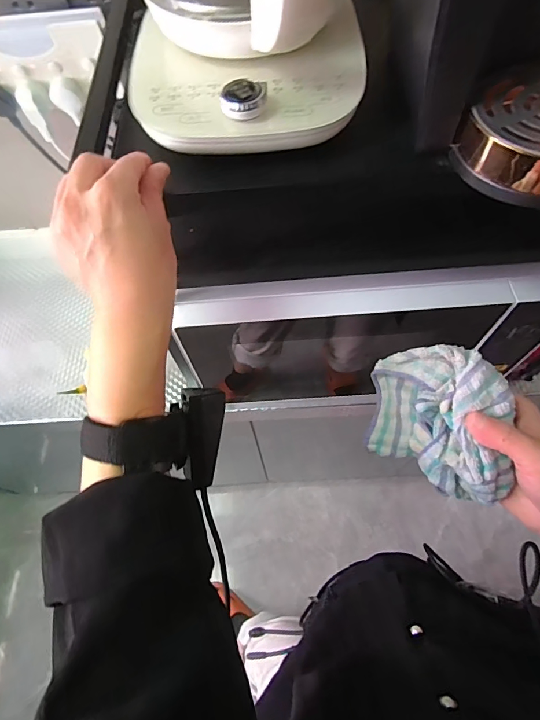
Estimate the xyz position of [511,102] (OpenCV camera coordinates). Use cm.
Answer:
(15.8, -16.8, 26.0)

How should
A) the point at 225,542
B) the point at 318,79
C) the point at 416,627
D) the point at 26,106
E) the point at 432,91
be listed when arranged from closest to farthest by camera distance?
1. the point at 432,91
2. the point at 318,79
3. the point at 416,627
4. the point at 26,106
5. the point at 225,542

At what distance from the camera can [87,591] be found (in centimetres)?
22.2

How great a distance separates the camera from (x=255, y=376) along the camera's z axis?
157.2 cm

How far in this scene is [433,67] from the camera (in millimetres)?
235

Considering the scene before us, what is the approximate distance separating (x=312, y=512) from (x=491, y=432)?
1124 mm

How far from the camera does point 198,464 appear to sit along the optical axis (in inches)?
11.62

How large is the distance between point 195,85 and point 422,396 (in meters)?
0.283

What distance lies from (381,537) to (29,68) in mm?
1351

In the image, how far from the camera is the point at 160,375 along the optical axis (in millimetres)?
268

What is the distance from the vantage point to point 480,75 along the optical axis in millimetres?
244

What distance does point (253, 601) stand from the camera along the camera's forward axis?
1.196m

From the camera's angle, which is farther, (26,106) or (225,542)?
(225,542)

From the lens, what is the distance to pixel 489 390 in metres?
0.265

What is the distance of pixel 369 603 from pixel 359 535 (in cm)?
92.6

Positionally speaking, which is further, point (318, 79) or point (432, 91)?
point (318, 79)

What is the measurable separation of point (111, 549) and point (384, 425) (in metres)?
0.211

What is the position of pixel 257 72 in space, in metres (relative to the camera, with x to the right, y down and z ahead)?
(-0.010, -0.213, 0.294)

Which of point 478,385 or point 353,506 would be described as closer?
point 478,385

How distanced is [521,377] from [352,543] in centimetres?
83.2

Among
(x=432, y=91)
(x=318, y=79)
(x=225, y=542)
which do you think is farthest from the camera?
(x=225, y=542)

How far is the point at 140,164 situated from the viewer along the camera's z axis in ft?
0.867

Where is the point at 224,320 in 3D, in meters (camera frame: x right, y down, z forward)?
(-0.050, -0.043, 0.441)
